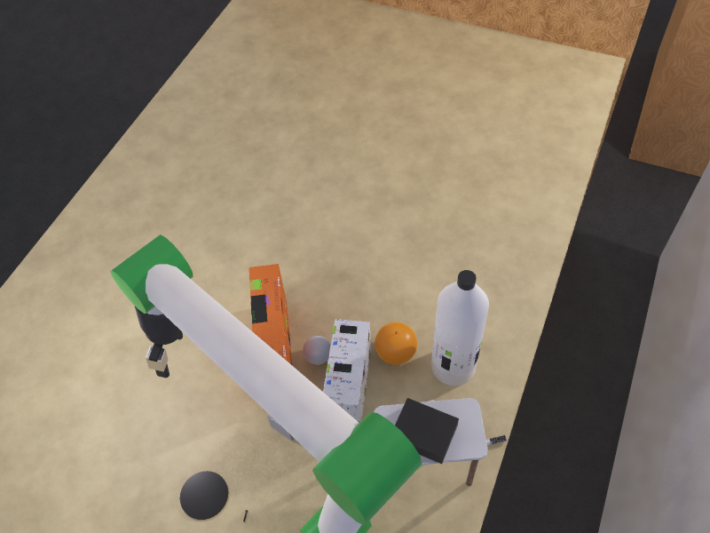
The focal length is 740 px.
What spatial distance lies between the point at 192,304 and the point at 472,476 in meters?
0.618

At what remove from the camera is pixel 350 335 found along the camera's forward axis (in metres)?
1.392

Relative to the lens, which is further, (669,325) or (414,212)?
(669,325)

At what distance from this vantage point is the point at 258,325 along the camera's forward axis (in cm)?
136.3

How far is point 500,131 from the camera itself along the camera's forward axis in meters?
1.821

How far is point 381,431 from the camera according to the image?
0.749 meters

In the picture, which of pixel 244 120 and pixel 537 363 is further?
pixel 537 363

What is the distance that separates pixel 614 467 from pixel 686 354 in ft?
1.949

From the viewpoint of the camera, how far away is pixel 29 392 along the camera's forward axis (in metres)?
1.464

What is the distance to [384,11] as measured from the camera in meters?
2.106

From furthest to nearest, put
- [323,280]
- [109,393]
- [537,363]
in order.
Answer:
[537,363], [323,280], [109,393]

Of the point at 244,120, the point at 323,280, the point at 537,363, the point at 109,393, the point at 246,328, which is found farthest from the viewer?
the point at 537,363

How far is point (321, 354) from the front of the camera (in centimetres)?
143.5

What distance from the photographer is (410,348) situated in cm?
141.9

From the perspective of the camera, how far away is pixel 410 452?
2.453ft

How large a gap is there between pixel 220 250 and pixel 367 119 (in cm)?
51.7

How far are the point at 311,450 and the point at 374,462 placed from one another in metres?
0.087

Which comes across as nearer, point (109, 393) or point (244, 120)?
point (109, 393)

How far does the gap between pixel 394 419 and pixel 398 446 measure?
501 millimetres

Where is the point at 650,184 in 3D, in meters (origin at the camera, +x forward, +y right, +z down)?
(2.706, 1.082, -0.300)

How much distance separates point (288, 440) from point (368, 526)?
287 millimetres

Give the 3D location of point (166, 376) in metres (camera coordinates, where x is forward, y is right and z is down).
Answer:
(1.259, -0.321, 0.186)

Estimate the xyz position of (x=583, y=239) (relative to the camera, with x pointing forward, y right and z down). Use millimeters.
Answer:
(2576, 796, -94)
